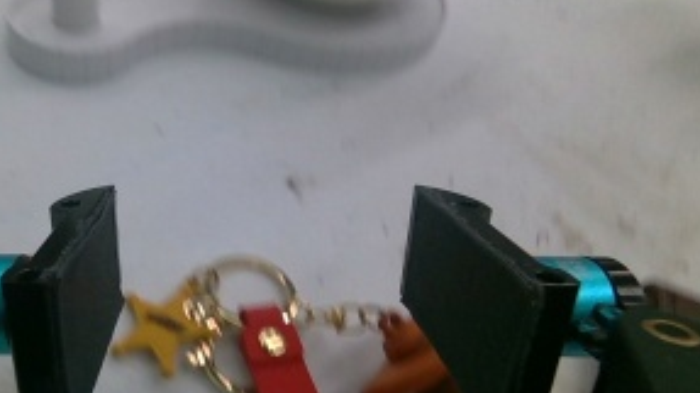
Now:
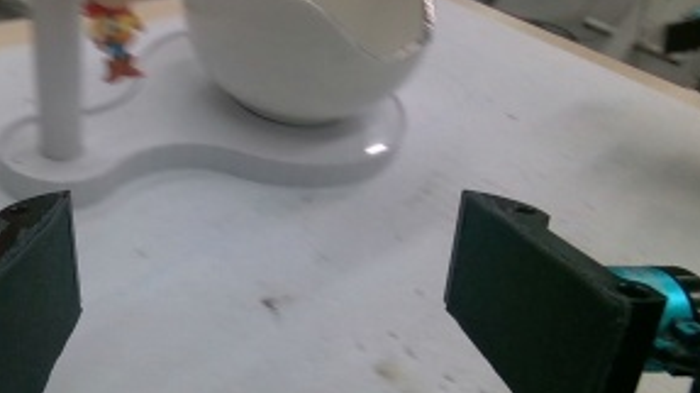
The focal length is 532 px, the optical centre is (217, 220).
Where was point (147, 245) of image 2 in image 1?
[166, 122]
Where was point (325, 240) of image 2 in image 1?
[354, 126]
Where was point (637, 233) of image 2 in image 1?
[691, 135]
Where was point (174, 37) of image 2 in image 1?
out of view
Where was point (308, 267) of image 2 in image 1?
[335, 151]
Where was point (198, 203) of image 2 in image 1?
[220, 84]
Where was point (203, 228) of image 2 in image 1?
[225, 108]
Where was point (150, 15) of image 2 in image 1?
out of view
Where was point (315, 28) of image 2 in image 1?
out of view
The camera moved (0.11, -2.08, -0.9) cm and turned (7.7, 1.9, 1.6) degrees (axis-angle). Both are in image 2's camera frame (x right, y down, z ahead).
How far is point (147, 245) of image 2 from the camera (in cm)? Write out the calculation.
Same point in image 1: (166, 122)
Lens distortion: small
Without the rotation = (166, 122) rotated by (-7.7, -1.9, -1.6) degrees = (147, 196)
Disparity in y = 196 - 245 = -49 px
Pixels from centre = 196 - 220 = -24 px
Depth = (focal length * move down - pixels from centre * move ahead) / disparity = (532 * (-2.08) - (-24) * (-0.9)) / (-49) = (-1106.56 - 21.6) / (-49) = -1128.16 / (-49) = 23.0 cm
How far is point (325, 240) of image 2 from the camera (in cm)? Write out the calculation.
Same point in image 1: (354, 126)
Lens distortion: small
Without the rotation = (354, 126) rotated by (-7.7, -1.9, -1.6) degrees = (332, 195)
Disparity in y = 195 - 240 = -45 px
Pixels from centre = 195 - 220 = -25 px
Depth = (focal length * move down - pixels from centre * move ahead) / disparity = (532 * (-2.08) - (-25) * (-0.9)) / (-45) = (-1106.56 - 22.5) / (-45) = -1129.06 / (-45) = 25.1 cm
